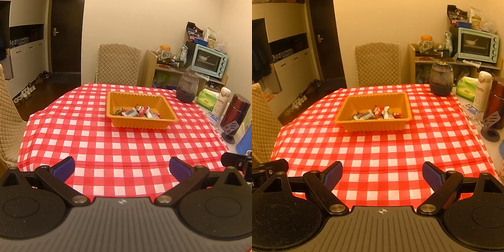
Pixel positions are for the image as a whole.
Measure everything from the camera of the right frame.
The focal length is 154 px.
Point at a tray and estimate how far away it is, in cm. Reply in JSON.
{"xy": [362, 125], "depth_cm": 54.2}
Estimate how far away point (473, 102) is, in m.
0.635
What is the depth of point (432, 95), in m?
0.757
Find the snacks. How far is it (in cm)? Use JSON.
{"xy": [376, 113], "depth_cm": 60.9}
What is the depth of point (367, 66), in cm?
135.9
